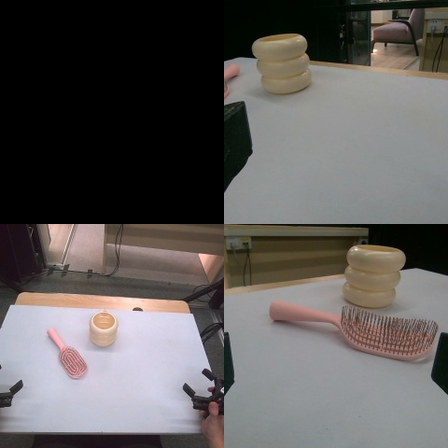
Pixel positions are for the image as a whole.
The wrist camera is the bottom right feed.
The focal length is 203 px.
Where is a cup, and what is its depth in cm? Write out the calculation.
Pixel: (374, 275)
Endpoints: (344, 272), (400, 280)
Apparent size = √((400 − 344)² + (280 − 272)²) = 57 px
Actual size ≈ 10.0 cm
Depth = focal length × actual size / apparent size = 203 × 10.0 / 57 = 35.6 cm
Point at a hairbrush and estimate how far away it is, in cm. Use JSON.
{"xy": [374, 330], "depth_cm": 26.0}
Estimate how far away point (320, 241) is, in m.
1.628
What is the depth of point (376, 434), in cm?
15.8
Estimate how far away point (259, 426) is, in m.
0.159
